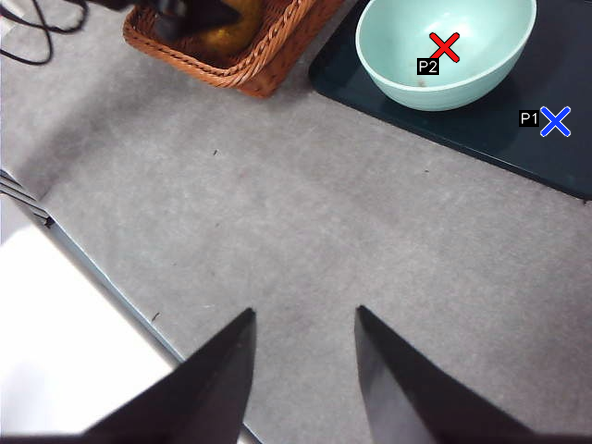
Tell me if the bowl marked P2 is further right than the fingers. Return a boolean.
True
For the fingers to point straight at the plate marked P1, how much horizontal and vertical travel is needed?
Right: 17.7 cm; up: 3.1 cm
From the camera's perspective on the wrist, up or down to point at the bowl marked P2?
Up
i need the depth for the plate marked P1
29.5 cm
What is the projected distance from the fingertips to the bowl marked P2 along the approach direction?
27.2 cm
